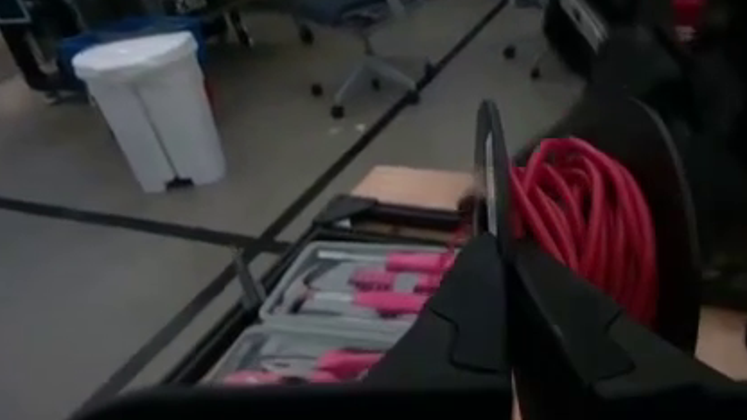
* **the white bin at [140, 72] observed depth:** 222.0 centimeters
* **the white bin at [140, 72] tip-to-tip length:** 63.5 centimeters
